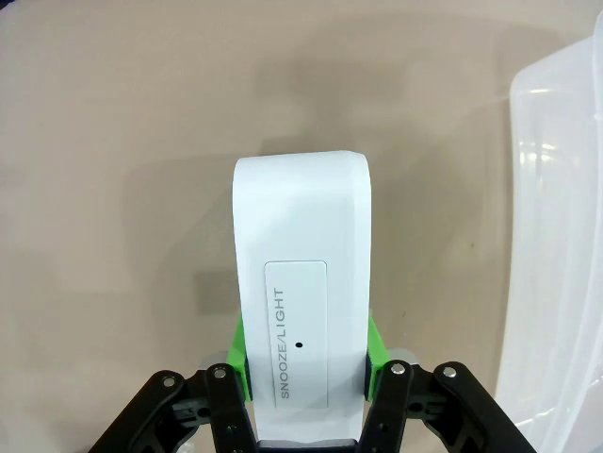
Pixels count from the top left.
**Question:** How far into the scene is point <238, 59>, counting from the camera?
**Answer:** The camera depth at point <238, 59> is 16.3 cm.

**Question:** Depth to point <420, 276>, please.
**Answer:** Seen from the camera, point <420, 276> lies at a depth of 19.9 cm.

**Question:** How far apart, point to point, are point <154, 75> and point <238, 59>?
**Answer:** The distance of point <154, 75> from point <238, 59> is about 4.7 cm.

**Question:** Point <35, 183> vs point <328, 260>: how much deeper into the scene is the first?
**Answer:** The depth of point <35, 183> minus the depth of point <328, 260> comes out to 6.2 cm.

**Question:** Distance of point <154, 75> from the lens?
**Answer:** Judging by eye, point <154, 75> is 16.2 cm from the camera.

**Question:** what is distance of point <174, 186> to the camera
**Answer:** The distance between the lens and point <174, 186> is 17.7 cm.

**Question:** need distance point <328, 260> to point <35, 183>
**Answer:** Measured in 3D, the distance from point <328, 260> to point <35, 183> is 19.1 cm.

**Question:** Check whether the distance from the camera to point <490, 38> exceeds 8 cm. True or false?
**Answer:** true

